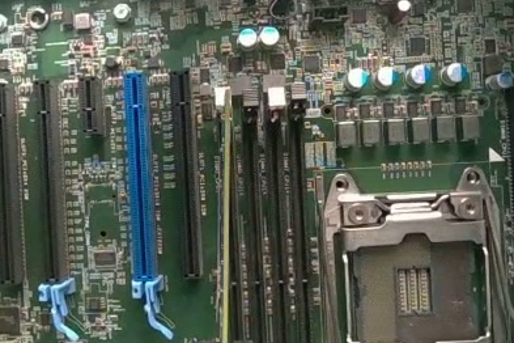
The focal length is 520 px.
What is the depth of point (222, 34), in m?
0.234
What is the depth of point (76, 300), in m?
0.238
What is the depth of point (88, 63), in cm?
23.9
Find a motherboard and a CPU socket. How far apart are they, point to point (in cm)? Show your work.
Motherboard: pixel (183, 172), depth ≈ 23.0 cm
CPU socket: pixel (413, 270), depth ≈ 22.5 cm
Gap across the image ≈ 11.0 cm
Depth gap = 23.0 − 22.5 = 0.5 cm
Distance = √(gap across the image² + depth gap²) = √(11.0² + 0.5²) = 11.0 cm
